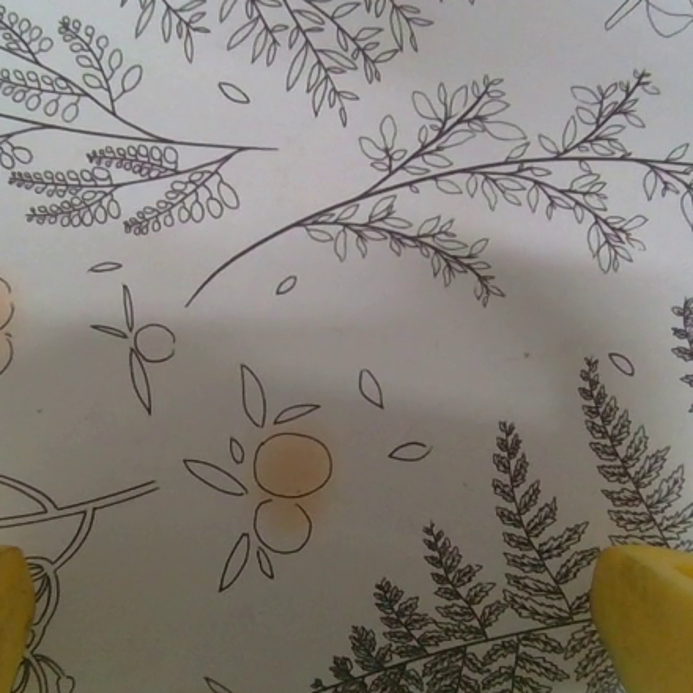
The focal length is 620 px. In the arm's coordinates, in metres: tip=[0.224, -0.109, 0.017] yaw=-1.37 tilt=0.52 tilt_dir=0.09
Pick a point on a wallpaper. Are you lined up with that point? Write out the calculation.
Wallpaper: pixel (312, 304)
Spot straight below the gripper: (332, 557)
Error right in the image ≈ -0.003 m
Error up in the image ≈ 0.041 m
Image right, in the arm's axes = (cos(yaw), sin(yaw)) = (cos(-1.37), sin(-1.37)) = (0.199, -0.980)
Image up, in the arm's axes = (-sin(yaw), cos(yaw)) = (0.980, 0.199)
Move = error right · image right + error up · image up = -0.003 · (0.199, -0.980) + 0.041 · (0.980, 0.199) = (0.040, 0.011) m
New position = tip + move = (0.224, -0.109) + (0.040, 0.011) = (0.264, -0.098) m
Length of the move = √(0.040² + 0.011²) = 0.041 m
Lined up (within 0.02 m)? 0.041 ≥ 0.02, so no
